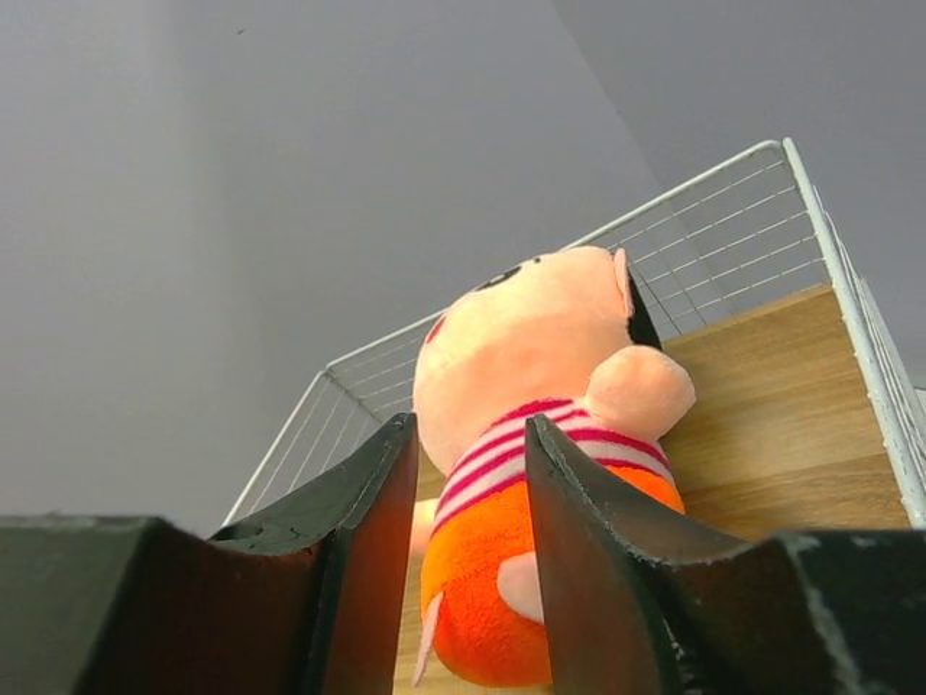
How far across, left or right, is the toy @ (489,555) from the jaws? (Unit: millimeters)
Should be 6 millimetres right.
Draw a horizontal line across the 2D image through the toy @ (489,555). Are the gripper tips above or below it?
In the 2D image, the gripper tips are above the toy @ (489,555).
